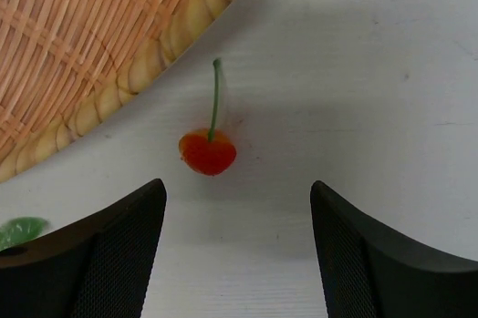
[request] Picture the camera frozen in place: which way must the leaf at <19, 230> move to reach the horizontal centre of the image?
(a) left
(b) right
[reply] (b)
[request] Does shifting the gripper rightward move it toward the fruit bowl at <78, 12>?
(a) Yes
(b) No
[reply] (b)
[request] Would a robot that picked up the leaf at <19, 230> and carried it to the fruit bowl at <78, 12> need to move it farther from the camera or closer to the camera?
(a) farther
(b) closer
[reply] (b)
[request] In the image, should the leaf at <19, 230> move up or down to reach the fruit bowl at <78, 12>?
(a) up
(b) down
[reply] (a)
